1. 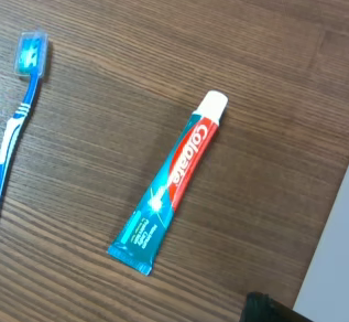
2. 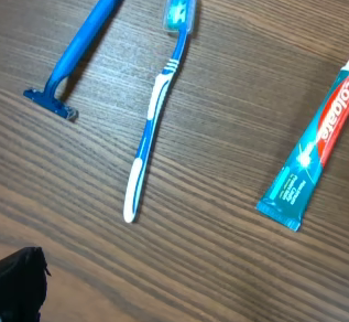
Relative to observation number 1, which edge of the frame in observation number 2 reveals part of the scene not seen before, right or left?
left
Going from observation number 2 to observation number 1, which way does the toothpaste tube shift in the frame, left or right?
left
